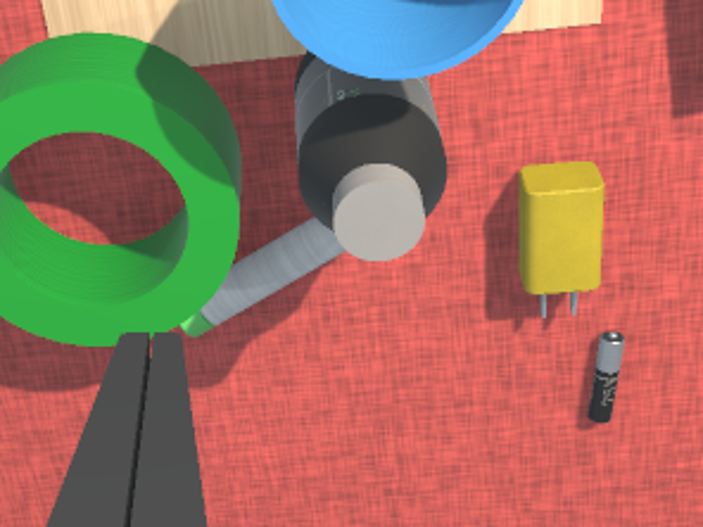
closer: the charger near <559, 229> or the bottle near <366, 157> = The bottle
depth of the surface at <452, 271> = 0.592 m
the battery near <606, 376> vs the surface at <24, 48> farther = The battery near <606, 376>
